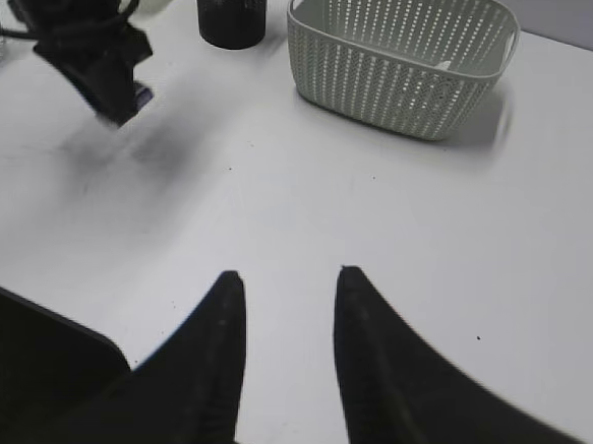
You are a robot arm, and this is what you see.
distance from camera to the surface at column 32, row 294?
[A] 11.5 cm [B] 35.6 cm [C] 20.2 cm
B

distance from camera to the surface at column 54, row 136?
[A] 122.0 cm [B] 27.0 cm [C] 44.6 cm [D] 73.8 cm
C

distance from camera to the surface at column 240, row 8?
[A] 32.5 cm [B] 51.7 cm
B

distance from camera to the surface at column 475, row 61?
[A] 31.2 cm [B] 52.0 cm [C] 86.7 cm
B

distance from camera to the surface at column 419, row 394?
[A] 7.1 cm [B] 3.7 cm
A

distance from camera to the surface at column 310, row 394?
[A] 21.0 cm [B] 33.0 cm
B

